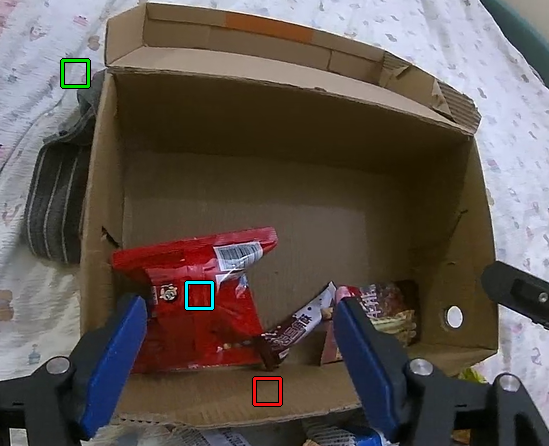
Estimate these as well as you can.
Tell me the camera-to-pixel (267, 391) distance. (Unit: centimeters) 18.2 cm
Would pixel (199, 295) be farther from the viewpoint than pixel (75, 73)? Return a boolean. false
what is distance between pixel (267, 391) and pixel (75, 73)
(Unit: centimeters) 38.3 cm
